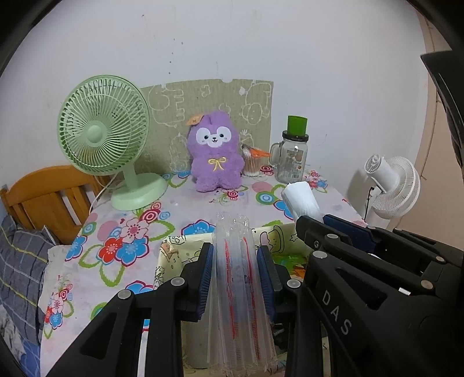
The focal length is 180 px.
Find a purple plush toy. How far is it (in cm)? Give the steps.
Position in the image: (213, 138)
Endpoints: (191, 155), (237, 147)
Size in pixels = √((237 − 191)² + (155 − 147)²) = 47 px
Real size ≈ 12.0 cm
Distance = focal length × real size ÷ size in pixels = 180 × 12.0 ÷ 47 = 46.0 cm
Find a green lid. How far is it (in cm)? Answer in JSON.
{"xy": [295, 123], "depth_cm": 39.6}
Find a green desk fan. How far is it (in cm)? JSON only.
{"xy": [103, 119], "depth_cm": 23.1}
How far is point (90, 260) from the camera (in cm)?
25.8
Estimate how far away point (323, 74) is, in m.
0.429
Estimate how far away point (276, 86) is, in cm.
44.8
